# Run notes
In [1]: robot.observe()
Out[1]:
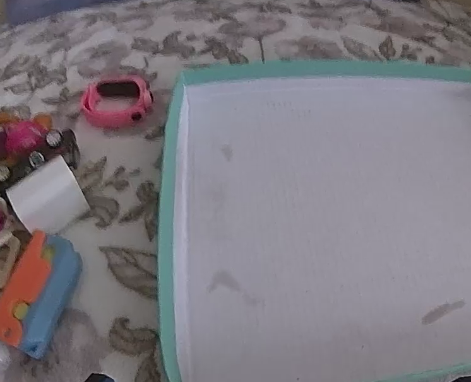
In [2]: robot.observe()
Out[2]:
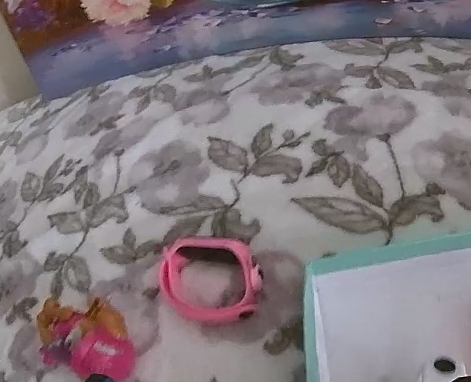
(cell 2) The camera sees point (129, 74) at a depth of 0.420 m.
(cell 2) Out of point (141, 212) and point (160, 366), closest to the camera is point (160, 366).
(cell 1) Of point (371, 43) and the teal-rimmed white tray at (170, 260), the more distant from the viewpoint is point (371, 43).
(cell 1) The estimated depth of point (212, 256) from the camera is 0.213 m.
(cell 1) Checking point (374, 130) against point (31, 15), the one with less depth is point (374, 130).
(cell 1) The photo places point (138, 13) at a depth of 0.439 m.
